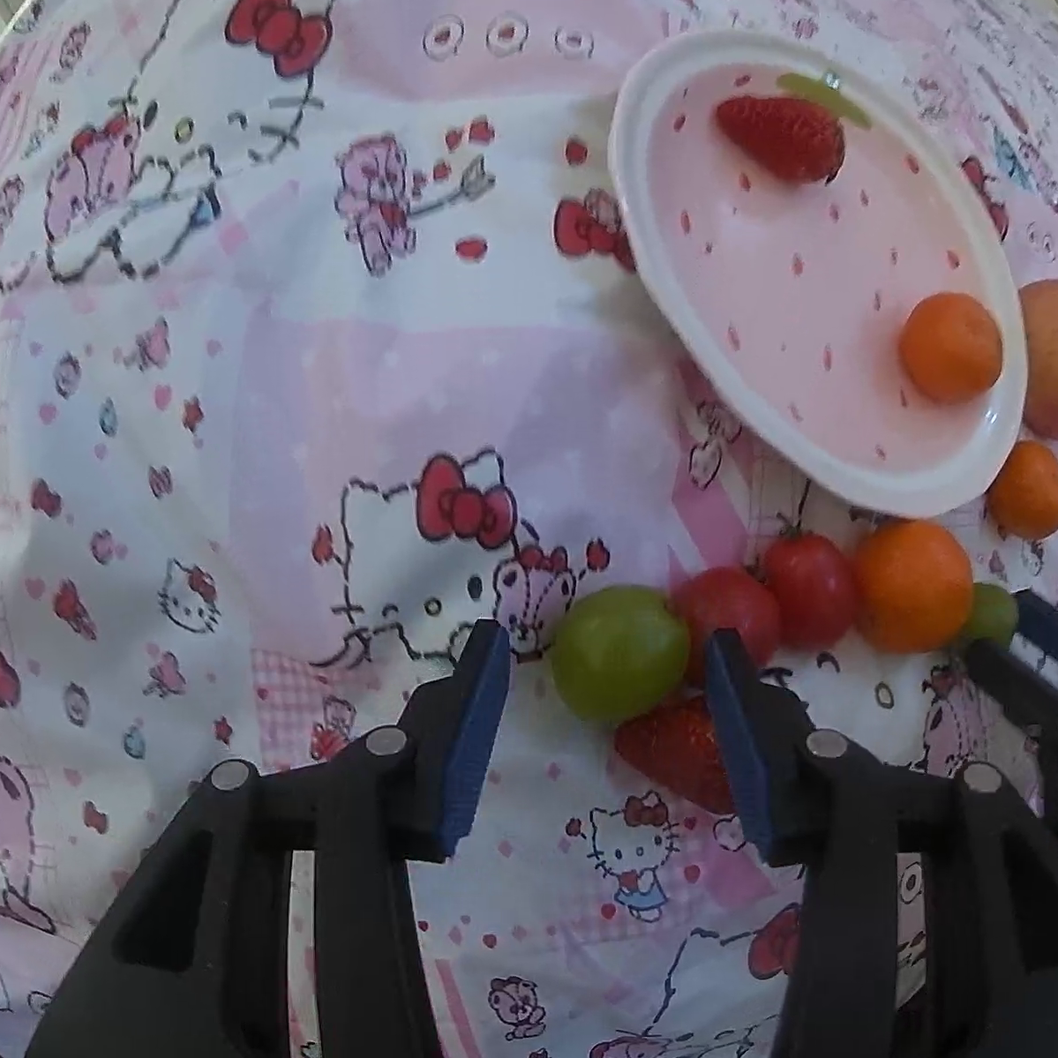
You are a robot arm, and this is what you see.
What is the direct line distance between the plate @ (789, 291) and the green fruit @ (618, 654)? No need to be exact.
Looks like 14 cm.
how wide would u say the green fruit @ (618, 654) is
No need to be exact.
Somewhere near 3 cm.
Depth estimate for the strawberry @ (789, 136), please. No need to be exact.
Approximately 15 cm.
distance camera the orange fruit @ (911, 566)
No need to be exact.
About 14 cm from the camera.
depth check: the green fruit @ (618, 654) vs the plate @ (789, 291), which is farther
The plate is deeper.
